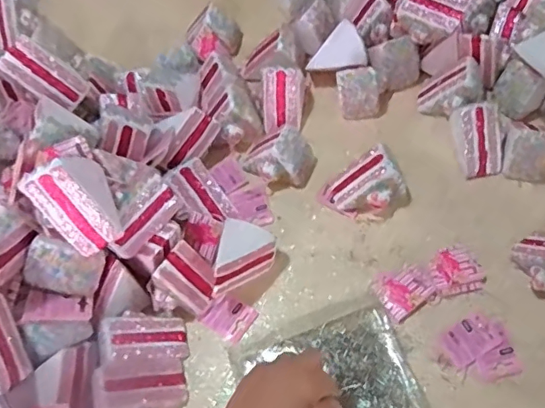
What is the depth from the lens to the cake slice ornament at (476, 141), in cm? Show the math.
Edges: (476, 103), (476, 178)
Actual size across the line of sight ≈ 9.9 cm
Size in the image = 178 - 103 = 75 px
Focal length ≈ 510 px
Depth = focal length * actual size / size in the image = 510 * 9.9 / 75 = 67.3 cm
